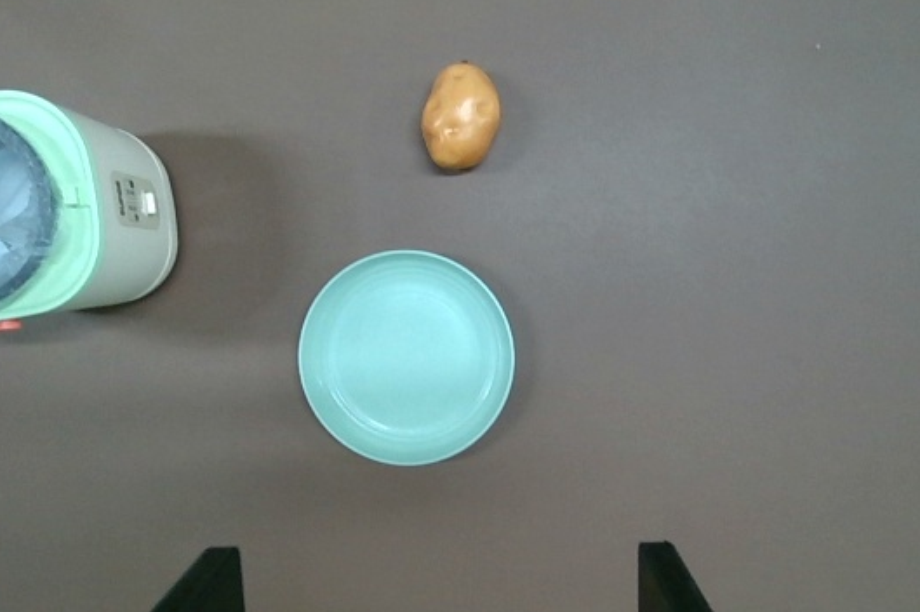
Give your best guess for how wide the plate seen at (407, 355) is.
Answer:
7.9 inches
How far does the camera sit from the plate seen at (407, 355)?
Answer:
24.8 inches
